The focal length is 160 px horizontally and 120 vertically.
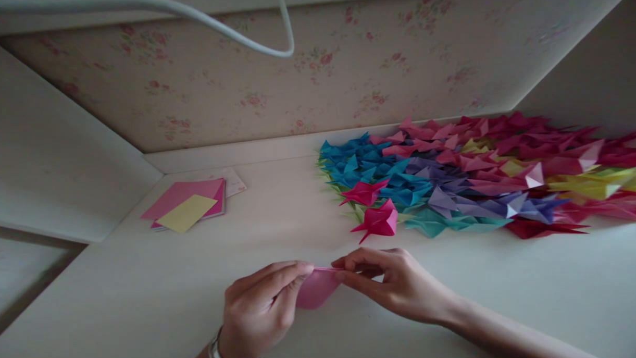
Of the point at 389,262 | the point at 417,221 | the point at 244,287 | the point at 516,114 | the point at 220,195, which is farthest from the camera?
the point at 516,114

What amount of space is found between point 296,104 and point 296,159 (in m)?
0.20

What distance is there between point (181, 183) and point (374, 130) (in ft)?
2.03

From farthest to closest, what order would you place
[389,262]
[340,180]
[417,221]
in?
[340,180] > [417,221] > [389,262]

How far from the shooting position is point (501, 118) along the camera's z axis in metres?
0.46

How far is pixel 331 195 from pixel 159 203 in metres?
0.45

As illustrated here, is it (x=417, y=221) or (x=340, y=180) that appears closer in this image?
(x=417, y=221)

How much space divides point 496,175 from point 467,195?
75 millimetres

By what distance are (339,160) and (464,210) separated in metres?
0.29

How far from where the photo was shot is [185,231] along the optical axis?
0.34m

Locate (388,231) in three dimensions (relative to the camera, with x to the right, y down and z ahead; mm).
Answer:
(119, 118, 282)

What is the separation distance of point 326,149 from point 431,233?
34.5 cm

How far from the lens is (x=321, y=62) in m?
0.35

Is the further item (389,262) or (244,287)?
(389,262)

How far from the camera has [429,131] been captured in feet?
1.48

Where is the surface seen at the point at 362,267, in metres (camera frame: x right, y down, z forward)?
(0.065, 0.170, 0.244)

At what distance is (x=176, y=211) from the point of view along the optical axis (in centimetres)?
38.2

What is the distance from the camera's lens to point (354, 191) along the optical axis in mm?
338

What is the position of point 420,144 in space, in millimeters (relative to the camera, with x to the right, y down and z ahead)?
(259, -115, 422)

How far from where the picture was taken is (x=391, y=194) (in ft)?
1.08

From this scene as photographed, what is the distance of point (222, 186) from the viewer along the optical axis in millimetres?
438

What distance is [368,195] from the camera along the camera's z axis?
32.7 centimetres
